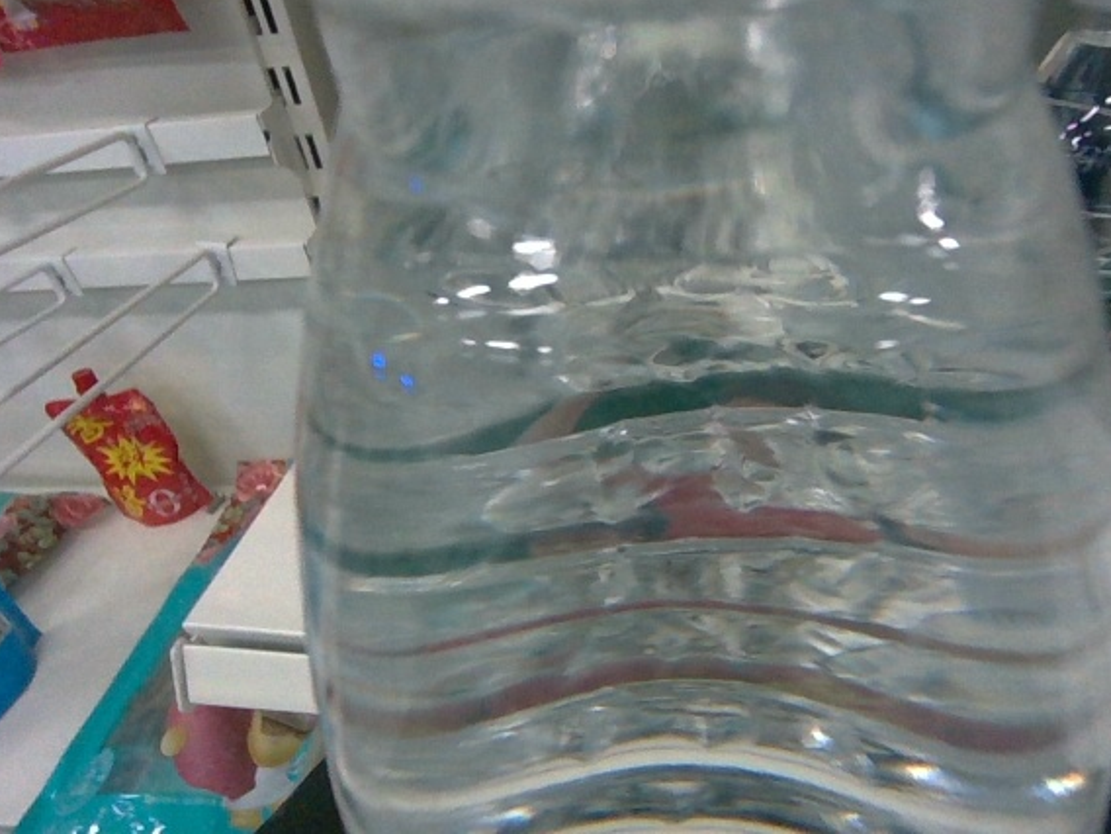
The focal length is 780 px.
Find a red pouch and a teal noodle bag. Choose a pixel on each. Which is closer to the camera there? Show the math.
Red pouch: at (122, 433), depth ~ 71.0 cm
Teal noodle bag: at (147, 766), depth ~ 51.4 cm
Compare the depths: 51.4 < 71.0
Answer: teal noodle bag
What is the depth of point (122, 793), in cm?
50.3
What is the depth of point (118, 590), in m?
0.70
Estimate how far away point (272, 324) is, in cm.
67.3
